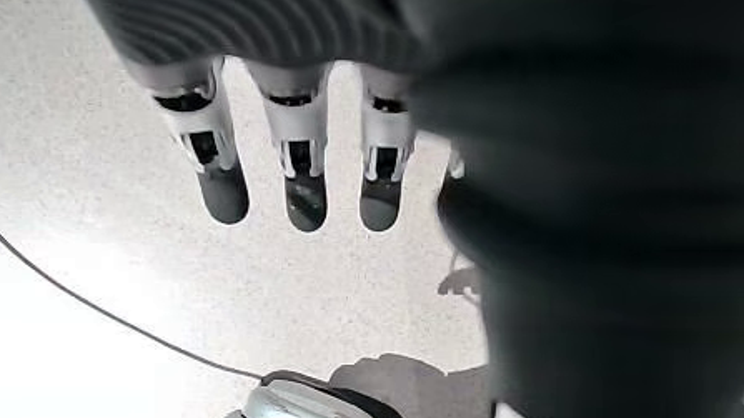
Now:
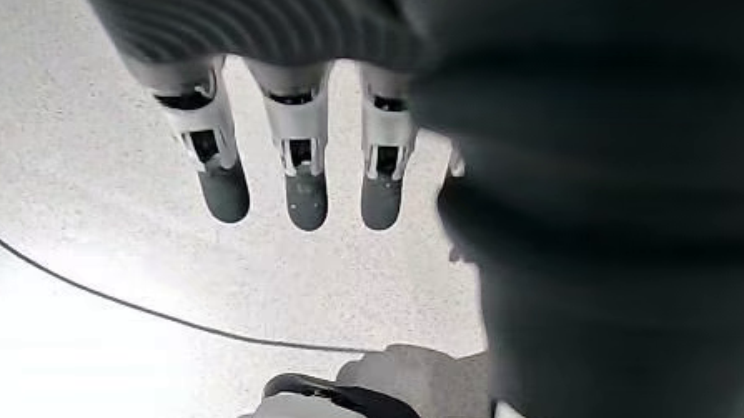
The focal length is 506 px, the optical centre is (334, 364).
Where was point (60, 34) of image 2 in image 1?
[98, 31]
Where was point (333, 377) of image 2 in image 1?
[327, 378]
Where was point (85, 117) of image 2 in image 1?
[113, 110]
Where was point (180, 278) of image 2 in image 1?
[189, 271]
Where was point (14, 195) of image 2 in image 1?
[36, 177]
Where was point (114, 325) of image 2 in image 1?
[120, 309]
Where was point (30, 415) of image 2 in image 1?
[29, 389]
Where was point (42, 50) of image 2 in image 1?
[79, 45]
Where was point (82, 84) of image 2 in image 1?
[114, 79]
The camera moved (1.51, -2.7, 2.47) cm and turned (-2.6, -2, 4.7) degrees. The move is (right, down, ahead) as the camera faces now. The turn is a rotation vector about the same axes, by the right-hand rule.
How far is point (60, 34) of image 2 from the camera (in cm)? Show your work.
In image 1: (98, 31)
Lens distortion: too large to triangulate
Depth by eye ≈ 55.6 cm
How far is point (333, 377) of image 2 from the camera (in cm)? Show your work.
In image 1: (327, 378)
Lens distortion: small
With the camera's turn undone = (327, 378) rotated by (2.6, 2, -4.7) degrees = (345, 355)
Shift in y = 355 − 377 = -22 px
Pixels from centre = 355 − 364 = -9 px
Depth = (focal length × move down − pixels from centre × move ahead) ÷ shift = (506 × (-2.7) − (-9) × 2.47) ÷ (-22) = (-1366.2 − (-22.23)) ÷ (-22) = -1343.97 ÷ (-22) = 61.1 cm
